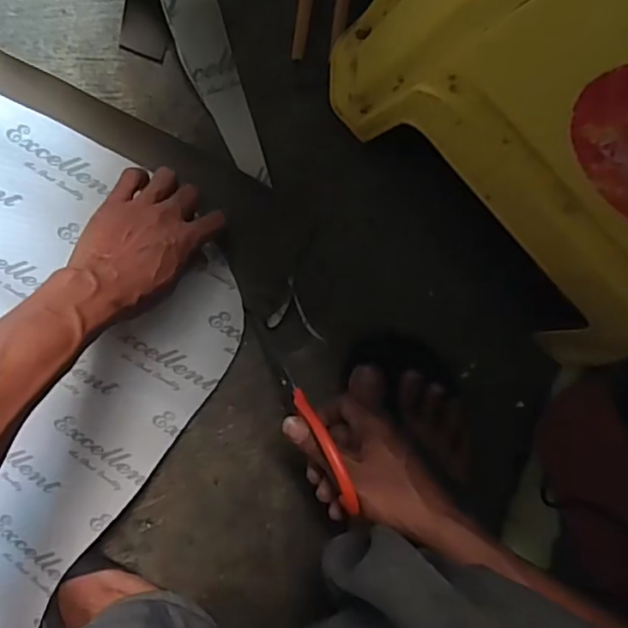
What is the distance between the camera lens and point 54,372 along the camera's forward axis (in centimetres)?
35.1

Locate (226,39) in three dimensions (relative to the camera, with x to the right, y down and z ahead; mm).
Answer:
(-79, -244, 503)

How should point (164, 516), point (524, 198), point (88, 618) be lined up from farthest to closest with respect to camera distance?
point (164, 516), point (88, 618), point (524, 198)

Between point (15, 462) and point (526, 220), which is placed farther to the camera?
point (15, 462)

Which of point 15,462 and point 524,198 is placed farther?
point 15,462

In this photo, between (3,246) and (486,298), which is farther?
(486,298)

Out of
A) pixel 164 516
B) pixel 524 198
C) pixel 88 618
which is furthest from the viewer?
pixel 164 516

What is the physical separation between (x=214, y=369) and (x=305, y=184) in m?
0.190

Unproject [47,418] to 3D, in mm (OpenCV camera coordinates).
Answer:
(-259, 101, 535)

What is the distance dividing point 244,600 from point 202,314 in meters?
0.287

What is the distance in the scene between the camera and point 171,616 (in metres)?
0.500

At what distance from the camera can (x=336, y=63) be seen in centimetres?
50.2

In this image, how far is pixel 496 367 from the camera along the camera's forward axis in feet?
1.894

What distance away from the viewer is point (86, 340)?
0.382 m

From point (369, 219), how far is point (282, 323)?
122 millimetres

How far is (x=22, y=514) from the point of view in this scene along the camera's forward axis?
0.517m

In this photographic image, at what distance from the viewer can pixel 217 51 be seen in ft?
1.642

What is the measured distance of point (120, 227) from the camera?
0.432 metres

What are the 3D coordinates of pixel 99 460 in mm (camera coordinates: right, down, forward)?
(-204, 138, 530)

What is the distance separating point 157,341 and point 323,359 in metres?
0.155

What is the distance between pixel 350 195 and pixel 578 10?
0.886ft

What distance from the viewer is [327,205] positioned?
0.527 meters
